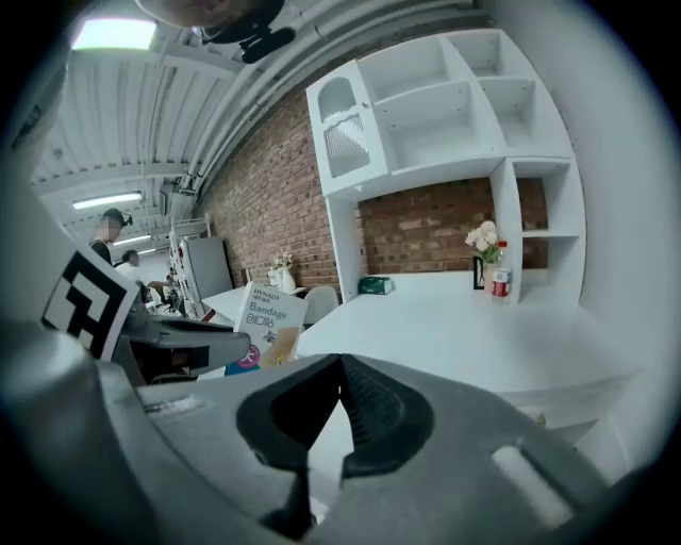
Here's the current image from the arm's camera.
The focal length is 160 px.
farther from lens, the box near x=268, y=318 or pixel x=291, y=287 ... Pixel x=291, y=287.
range to pixel x=437, y=330 ... 17 in.
pixel x=308, y=331 depth value ... 22 in.
pixel x=421, y=216 z-depth ... 31 in.
farther target (pixel x=463, y=364, pixel x=477, y=321) ... Pixel x=477, y=321.
depth of pixel x=352, y=280 ... 33 in.
line length the box near x=268, y=318 to pixel x=477, y=321 ... 22 in.
